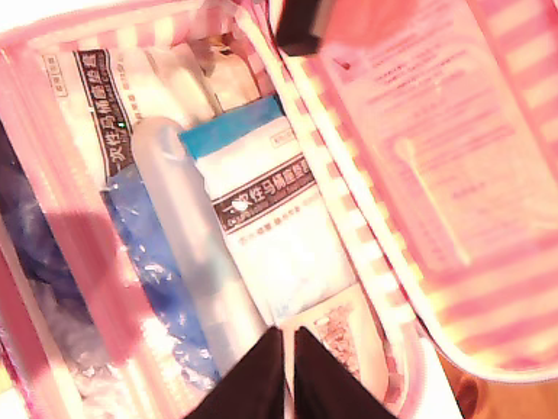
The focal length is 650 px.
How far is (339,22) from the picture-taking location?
1.134 feet

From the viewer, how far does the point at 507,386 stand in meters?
0.485

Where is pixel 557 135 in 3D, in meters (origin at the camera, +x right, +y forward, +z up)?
(0.130, 0.309, 0.035)

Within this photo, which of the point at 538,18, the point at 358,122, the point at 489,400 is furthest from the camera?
the point at 489,400

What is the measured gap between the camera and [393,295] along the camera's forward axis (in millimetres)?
358

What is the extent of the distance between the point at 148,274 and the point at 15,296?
0.059 m

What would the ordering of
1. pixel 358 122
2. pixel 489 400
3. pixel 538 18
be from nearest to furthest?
pixel 538 18 → pixel 358 122 → pixel 489 400

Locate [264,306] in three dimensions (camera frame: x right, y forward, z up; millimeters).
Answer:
(-7, 319, -47)

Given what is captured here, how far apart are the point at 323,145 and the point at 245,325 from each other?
100 millimetres

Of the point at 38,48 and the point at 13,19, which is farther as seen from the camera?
the point at 13,19

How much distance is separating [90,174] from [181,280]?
2.61 inches

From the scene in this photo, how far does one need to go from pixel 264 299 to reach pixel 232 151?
7.4 centimetres

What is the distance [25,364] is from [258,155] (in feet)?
0.471

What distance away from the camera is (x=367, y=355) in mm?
356

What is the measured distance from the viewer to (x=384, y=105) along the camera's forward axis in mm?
346

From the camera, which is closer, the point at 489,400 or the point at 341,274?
the point at 341,274

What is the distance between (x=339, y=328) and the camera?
0.344m

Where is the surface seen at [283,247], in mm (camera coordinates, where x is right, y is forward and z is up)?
(2, 325, -19)

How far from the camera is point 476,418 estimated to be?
0.472 m

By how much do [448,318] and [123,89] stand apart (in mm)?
214

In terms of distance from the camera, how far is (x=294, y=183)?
33.1 cm

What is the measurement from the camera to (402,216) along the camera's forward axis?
1.175ft
